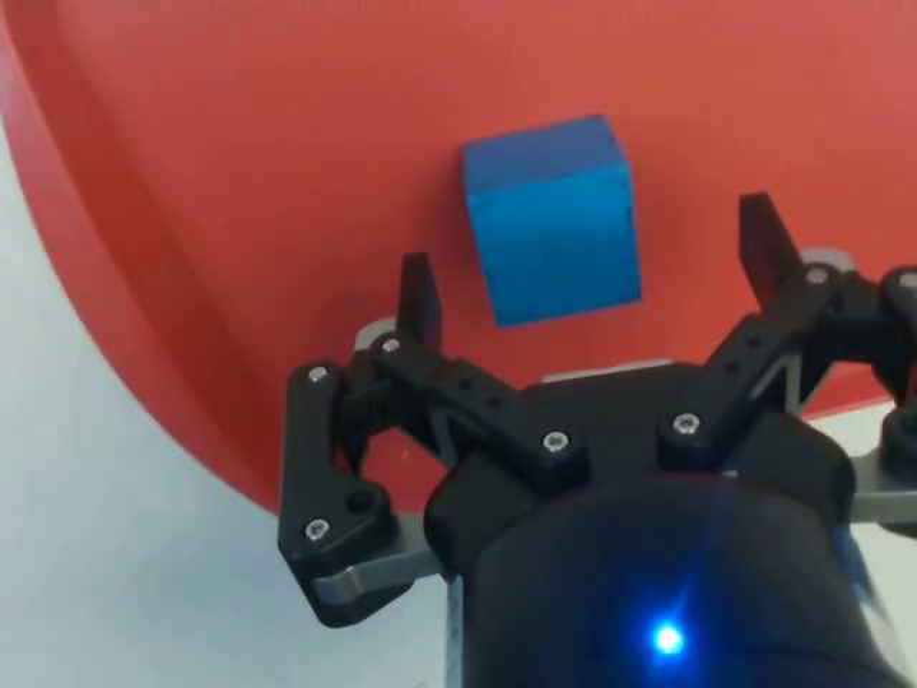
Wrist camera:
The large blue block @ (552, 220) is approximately 0.048 meters in width.
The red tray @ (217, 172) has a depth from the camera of 0.309 meters.
